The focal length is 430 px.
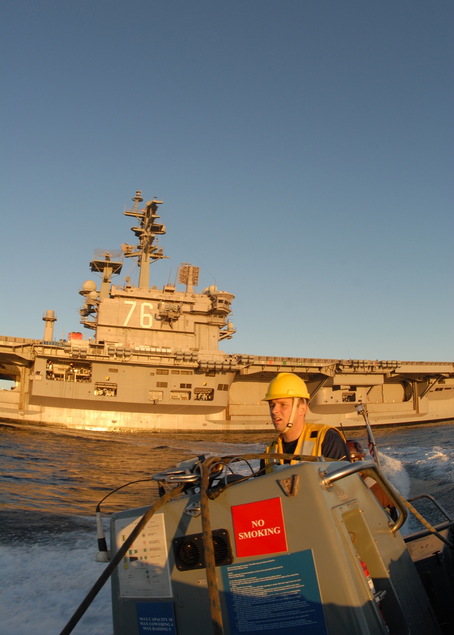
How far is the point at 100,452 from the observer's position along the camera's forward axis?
14344 mm

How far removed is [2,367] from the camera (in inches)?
939

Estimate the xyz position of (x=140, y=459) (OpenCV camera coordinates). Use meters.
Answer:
(-2.54, 4.18, 12.75)

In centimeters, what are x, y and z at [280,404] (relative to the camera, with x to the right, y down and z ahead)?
(32, 53, 261)

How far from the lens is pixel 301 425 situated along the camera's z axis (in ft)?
8.63

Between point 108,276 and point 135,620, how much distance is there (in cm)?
2728

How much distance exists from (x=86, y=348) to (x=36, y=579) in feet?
61.5

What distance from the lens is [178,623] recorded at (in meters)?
1.83

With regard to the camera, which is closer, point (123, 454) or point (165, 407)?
point (123, 454)

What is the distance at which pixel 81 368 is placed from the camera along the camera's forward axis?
923 inches

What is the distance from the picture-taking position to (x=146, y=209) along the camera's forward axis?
2961cm

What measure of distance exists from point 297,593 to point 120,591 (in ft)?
2.90

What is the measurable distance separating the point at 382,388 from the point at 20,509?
26.7m

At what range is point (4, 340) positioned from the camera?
2119cm

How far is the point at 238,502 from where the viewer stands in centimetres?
174

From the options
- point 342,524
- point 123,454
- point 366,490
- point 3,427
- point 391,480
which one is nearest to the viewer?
point 342,524

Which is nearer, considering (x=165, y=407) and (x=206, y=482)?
(x=206, y=482)

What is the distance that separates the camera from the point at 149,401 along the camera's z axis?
75.7ft

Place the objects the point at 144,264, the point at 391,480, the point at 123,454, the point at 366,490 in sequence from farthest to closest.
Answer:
the point at 144,264, the point at 123,454, the point at 391,480, the point at 366,490

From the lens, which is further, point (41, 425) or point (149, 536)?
point (41, 425)

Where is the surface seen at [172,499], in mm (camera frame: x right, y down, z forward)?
(-242, 813, 1934)

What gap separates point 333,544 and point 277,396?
1.10 m

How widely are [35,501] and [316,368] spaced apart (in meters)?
20.2
